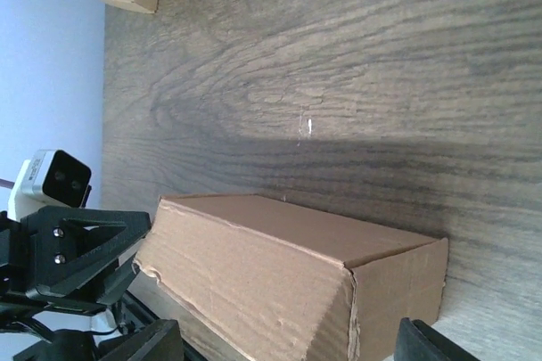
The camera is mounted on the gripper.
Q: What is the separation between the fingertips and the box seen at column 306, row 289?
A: 0.049 meters
